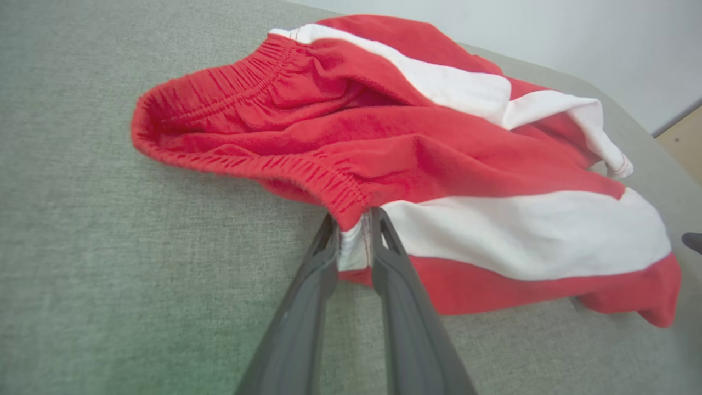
The point at 566,308 — depth? Answer in cm.
Answer: 15.7 centimeters
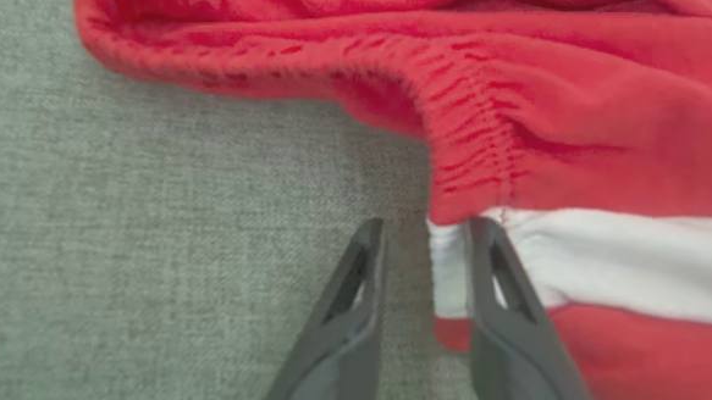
The point at 121,379 — depth? Answer in cm.
Answer: 10.3 centimeters
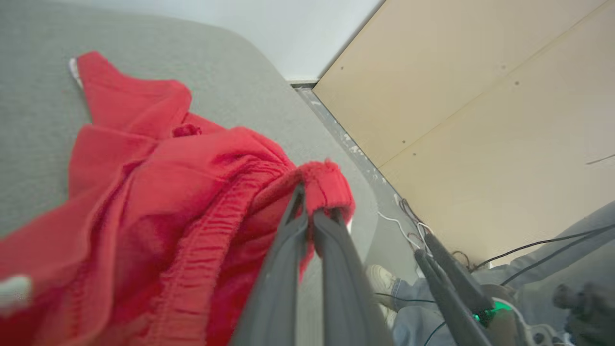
The point at 367,145 — depth? Answer in cm.
Answer: 104.7 centimeters
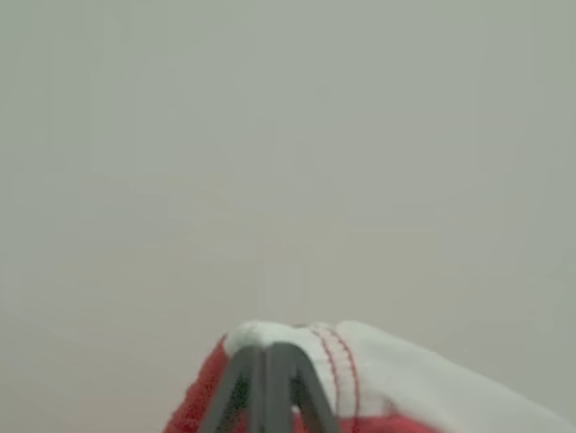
The point at 240,166 — depth? Answer in cm.
Answer: 37.8 centimeters
